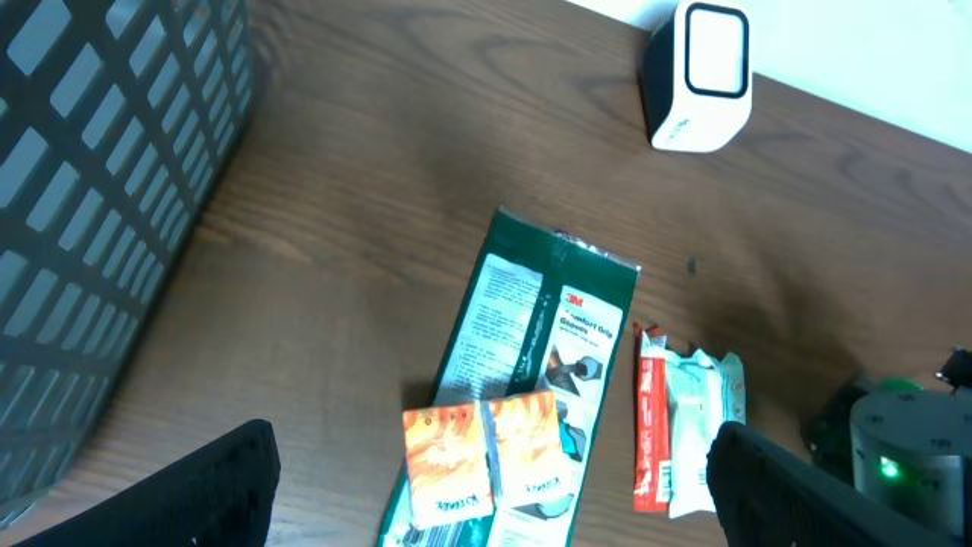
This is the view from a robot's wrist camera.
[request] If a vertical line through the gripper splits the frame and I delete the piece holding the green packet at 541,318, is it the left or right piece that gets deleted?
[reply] Right.
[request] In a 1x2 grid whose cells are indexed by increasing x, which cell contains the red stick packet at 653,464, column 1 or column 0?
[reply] Column 1.
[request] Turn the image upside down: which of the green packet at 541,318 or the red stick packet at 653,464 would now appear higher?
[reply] The red stick packet.
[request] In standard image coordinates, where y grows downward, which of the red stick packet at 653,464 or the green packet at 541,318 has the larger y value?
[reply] The red stick packet.
